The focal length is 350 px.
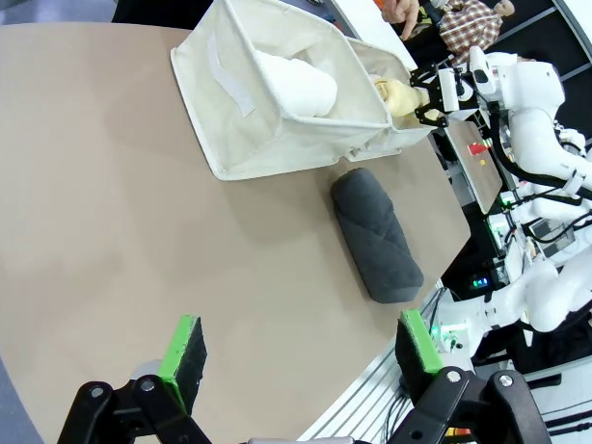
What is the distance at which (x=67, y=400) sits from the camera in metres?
0.223

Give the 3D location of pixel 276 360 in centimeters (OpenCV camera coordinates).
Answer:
(-2.3, 16.2, 38.7)

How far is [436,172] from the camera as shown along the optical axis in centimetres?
103.0

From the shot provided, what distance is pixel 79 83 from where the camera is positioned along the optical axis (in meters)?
0.328

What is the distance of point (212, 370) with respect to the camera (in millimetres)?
330

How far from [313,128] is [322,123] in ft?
0.041

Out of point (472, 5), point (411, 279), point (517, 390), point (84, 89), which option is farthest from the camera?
point (472, 5)

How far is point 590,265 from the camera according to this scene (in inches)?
25.42

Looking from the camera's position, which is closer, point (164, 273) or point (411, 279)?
point (164, 273)

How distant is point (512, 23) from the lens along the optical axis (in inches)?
129.32

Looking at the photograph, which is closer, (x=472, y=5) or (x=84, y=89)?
(x=84, y=89)

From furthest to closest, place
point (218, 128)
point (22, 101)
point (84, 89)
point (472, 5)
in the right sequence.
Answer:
1. point (472, 5)
2. point (218, 128)
3. point (84, 89)
4. point (22, 101)

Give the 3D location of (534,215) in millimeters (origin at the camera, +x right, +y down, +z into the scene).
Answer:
(1377, -42, 1694)

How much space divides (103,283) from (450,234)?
2.918 feet

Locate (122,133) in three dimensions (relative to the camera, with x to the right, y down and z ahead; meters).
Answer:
(-0.194, -0.100, 0.352)

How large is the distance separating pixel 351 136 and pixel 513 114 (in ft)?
1.141

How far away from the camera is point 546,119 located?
51.4 cm

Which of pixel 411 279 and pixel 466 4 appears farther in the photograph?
pixel 466 4

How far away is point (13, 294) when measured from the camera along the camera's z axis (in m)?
0.223

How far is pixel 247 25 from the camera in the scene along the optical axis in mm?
450

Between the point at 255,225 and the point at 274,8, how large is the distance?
319 mm

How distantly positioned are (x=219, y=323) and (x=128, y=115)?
26.0 cm

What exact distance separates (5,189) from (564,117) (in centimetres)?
472.7
